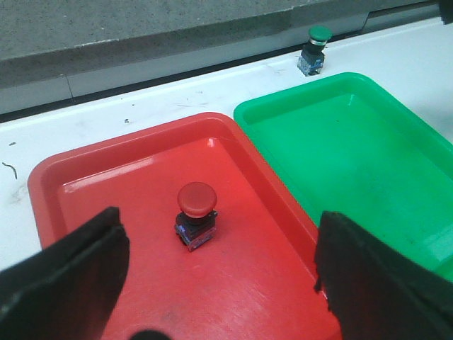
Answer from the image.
In a coordinate system for this image where y increases upward, would the green button seen at (x=320, y=33) get a higher y value than the red button seen at (x=197, y=198)?
yes
If the aim is to nudge the red button seen at (x=197, y=198) so it ends up nearer the green button seen at (x=320, y=33), should the gripper contact the red button seen at (x=197, y=198) on its right or left side from the camera's perspective?
left
Suppose the red button seen at (x=197, y=198) and the green button seen at (x=320, y=33) switched positions. On which side of the green button seen at (x=320, y=33) would the red button seen at (x=197, y=198) then be, left or right?
right
